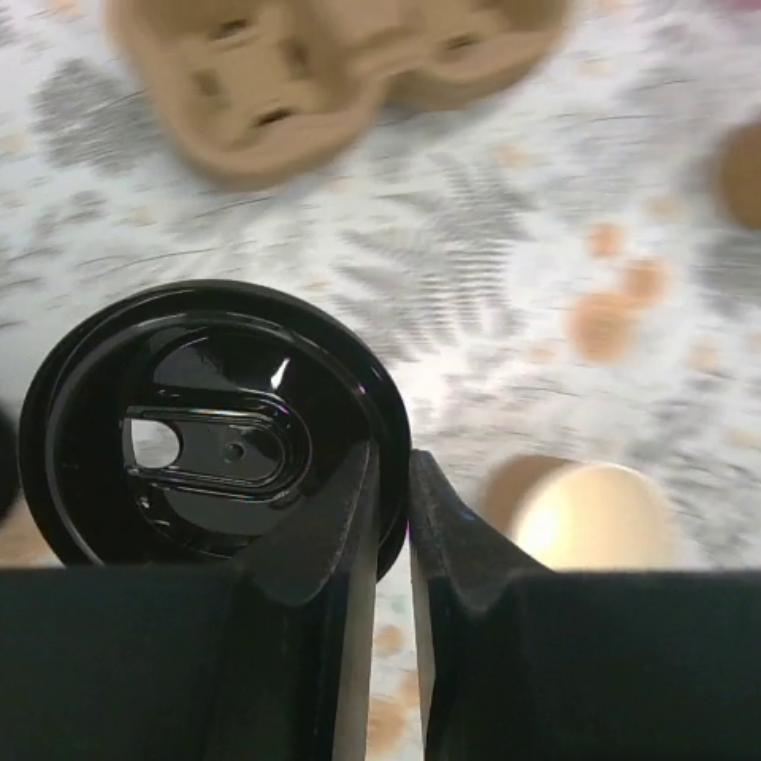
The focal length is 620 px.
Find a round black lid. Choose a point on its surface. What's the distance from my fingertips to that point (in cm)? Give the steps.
Where the fingertips would meet: pixel (392, 461), depth ≈ 14.9 cm
Round black lid: pixel (205, 405), depth ≈ 15.4 cm
Forward = object depth − fingertip depth = 15.4 − 14.9 = 0.5 cm
Right of the fingertips ≈ -4.7 cm
Down from the fingertips ≈ -1.3 cm
Straight-line distance = √(forward² + right² + down²) = √(0.5² + (-4.7)² + (-1.3)²) = 4.9 cm
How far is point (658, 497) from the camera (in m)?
0.311
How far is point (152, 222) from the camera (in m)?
0.336
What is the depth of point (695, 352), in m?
0.413
